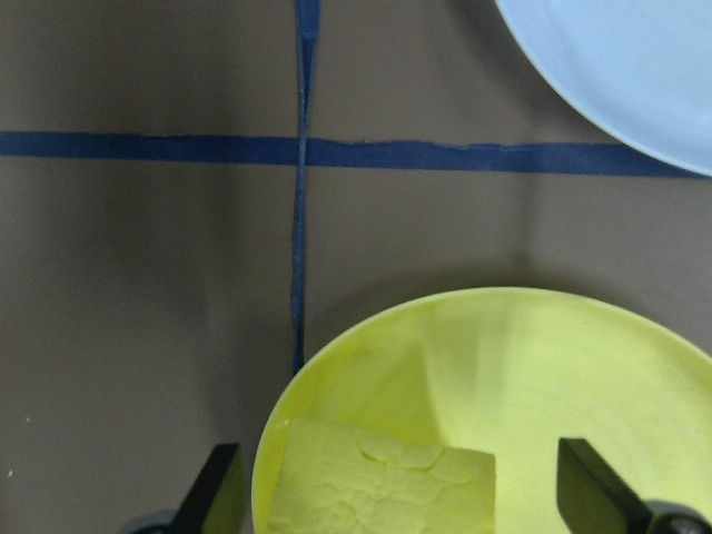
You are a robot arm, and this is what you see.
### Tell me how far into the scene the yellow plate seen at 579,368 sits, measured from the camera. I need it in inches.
7.2 in

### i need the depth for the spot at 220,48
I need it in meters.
0.192 m

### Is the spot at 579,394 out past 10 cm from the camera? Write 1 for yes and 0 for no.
1

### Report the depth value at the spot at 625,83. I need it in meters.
0.163 m

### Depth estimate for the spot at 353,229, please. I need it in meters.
0.195 m

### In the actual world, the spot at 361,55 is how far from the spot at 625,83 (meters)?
0.088 m

